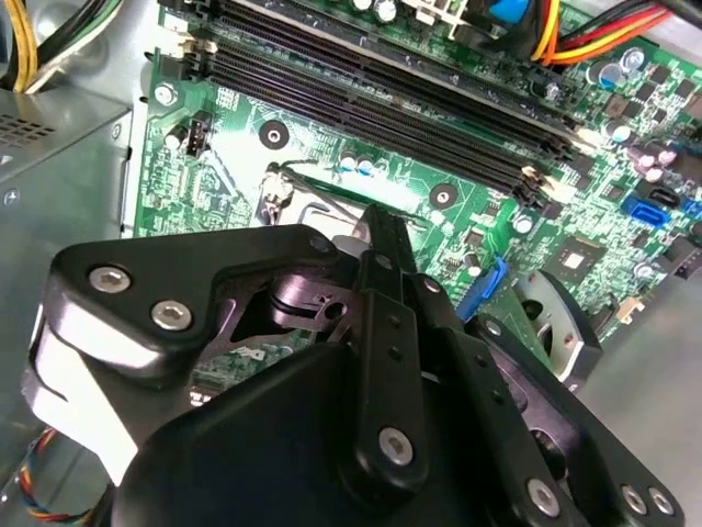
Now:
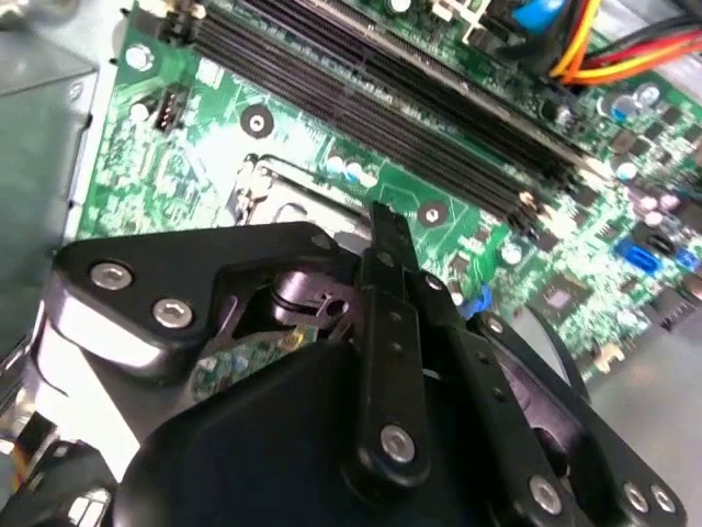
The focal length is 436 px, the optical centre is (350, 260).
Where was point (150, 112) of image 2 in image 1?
[181, 140]
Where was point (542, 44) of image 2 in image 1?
[518, 35]
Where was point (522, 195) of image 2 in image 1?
[524, 169]
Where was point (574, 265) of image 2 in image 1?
[584, 227]
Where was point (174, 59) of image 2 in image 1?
[196, 91]
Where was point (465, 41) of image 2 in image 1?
[451, 37]
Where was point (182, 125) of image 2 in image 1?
[210, 147]
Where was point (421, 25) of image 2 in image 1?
[410, 28]
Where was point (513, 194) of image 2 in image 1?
[516, 169]
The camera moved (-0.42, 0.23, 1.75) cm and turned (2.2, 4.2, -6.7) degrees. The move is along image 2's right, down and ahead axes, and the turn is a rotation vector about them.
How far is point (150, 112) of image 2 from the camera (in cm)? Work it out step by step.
Match in image 1: (181, 140)
Lens distortion: small
Without the rotation = (181, 140) rotated by (-2.2, -4.2, 6.7) degrees = (160, 133)
Disparity in y = 133 - 112 = 21 px
Pixels from centre = 133 - 260 = -127 px
Depth = (focal length * move down - pixels from centre * move ahead) / disparity = (436 * 0.23 - (-127) * 1.75) / 21 = (100.28 - (-222.25)) / 21 = 322.53 / 21 = 15.4 cm
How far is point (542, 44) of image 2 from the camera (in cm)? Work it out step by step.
Match in image 1: (518, 35)
Lens distortion: small
Without the rotation = (518, 35) rotated by (-2.2, -4.2, 6.7) degrees = (502, 80)
Disparity in x = 502 - 542 = -40 px
Pixels from centre = 502 - 350 = 152 px
Depth = (focal length * move right - pixels from centre * move ahead) / disparity = (436 * (-0.42) - 152 * 1.75) / (-40) = (-183.12 - 266) / (-40) = -449.12 / (-40) = 11.2 cm
